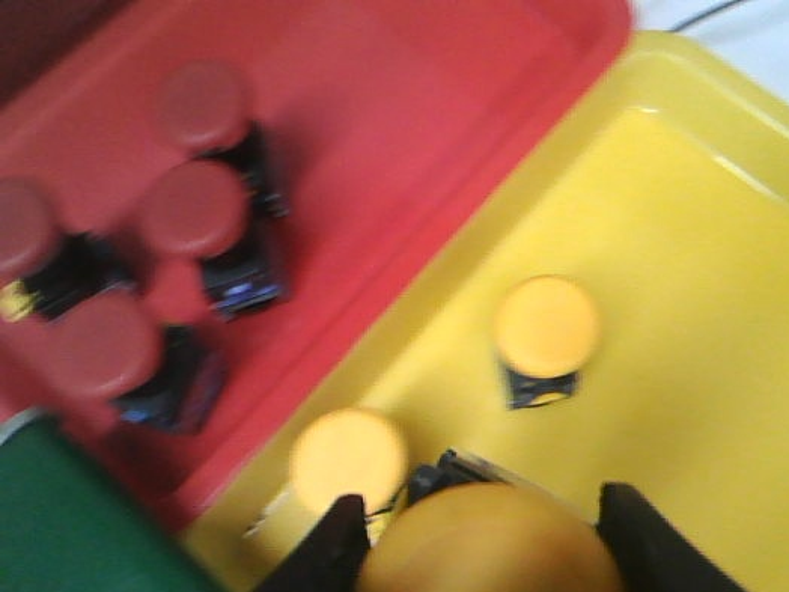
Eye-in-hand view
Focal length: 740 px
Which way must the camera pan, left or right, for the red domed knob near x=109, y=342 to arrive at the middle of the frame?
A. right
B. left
B
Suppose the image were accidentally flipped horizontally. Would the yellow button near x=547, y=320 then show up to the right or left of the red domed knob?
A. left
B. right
A
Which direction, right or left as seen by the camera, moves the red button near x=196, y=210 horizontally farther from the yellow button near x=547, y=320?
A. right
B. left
B
